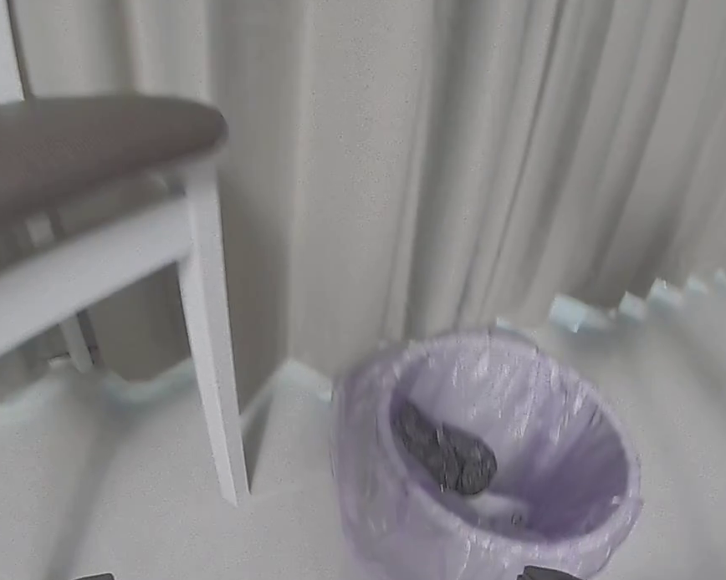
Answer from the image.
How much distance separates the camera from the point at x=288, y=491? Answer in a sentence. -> The photo places the point at x=288, y=491 at a depth of 20.0 inches.
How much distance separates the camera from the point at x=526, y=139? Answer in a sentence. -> The estimated depth of the point at x=526, y=139 from the camera is 21.2 inches.
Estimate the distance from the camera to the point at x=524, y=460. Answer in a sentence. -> Looking through the camera, the point at x=524, y=460 is about 17.0 inches away.
